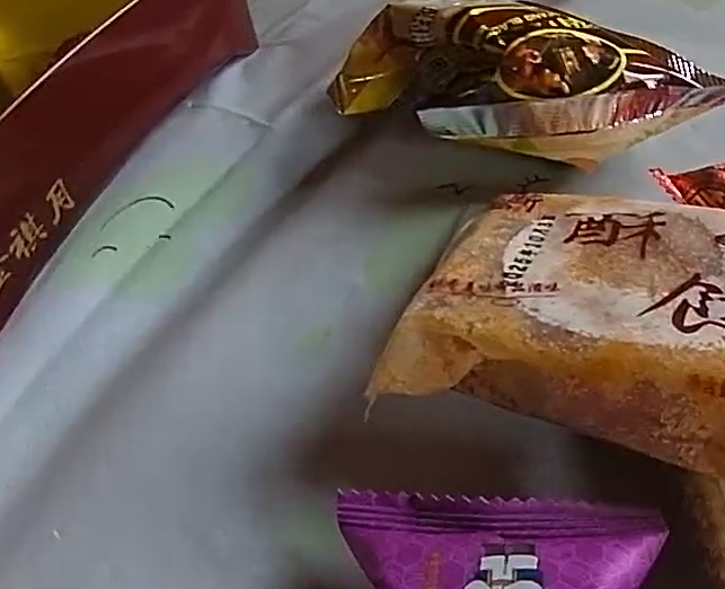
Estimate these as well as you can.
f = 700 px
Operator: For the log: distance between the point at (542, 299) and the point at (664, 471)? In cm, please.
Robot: Around 4.3 cm
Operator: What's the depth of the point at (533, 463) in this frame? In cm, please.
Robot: Around 13.1 cm
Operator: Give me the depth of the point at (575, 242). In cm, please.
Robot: Around 13.5 cm
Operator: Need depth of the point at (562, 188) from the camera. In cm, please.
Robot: Around 17.7 cm
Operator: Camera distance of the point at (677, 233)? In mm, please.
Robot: Around 128 mm
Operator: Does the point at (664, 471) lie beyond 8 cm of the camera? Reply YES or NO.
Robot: YES
